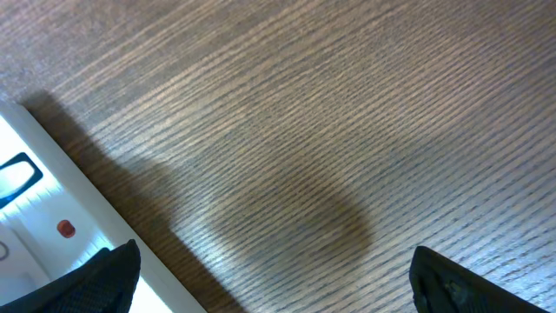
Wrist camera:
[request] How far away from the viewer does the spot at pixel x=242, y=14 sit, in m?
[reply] 0.129
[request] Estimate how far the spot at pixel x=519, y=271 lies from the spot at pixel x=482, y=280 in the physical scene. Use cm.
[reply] 6.3
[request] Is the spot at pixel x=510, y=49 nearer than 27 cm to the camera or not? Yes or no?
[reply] Yes
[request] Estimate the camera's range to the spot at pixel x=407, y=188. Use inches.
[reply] 4.6
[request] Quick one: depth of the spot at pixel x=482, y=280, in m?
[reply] 0.069
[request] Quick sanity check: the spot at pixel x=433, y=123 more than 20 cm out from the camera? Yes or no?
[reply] No
